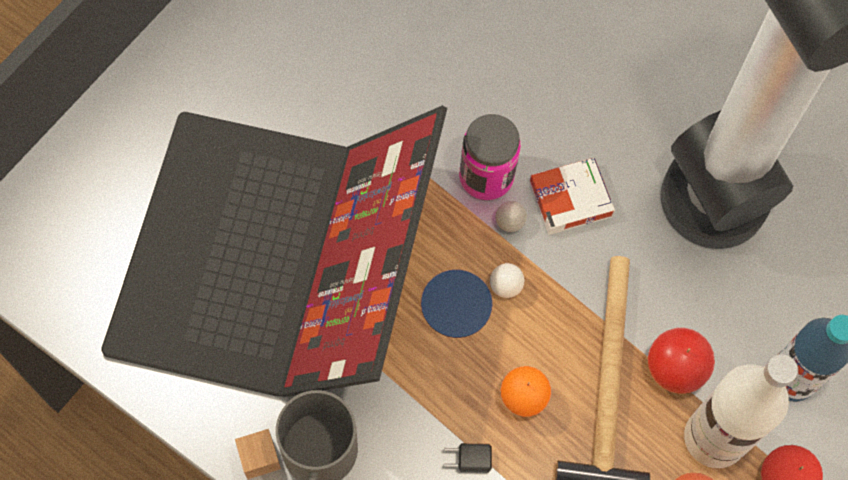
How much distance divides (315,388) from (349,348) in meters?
0.070

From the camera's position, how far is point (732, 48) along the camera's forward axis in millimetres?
1837

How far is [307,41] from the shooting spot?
71.83 inches

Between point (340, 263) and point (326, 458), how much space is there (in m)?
0.235

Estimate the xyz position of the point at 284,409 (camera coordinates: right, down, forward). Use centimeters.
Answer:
(-15.9, 19.3, 153.5)

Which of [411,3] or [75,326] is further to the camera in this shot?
[411,3]

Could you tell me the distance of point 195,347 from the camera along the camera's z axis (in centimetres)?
165.0

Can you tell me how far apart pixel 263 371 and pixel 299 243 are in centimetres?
17.2

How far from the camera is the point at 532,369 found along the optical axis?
5.292 feet

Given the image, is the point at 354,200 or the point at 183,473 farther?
the point at 183,473

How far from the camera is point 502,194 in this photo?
1736 millimetres

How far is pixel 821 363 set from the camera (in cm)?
152.0

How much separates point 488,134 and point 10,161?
61.6 cm

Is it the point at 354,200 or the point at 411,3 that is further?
the point at 411,3

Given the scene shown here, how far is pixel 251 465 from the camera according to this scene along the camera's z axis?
156.9 centimetres

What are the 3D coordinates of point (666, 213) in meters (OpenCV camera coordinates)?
(0.312, -0.034, 1.732)

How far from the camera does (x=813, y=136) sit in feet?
5.874
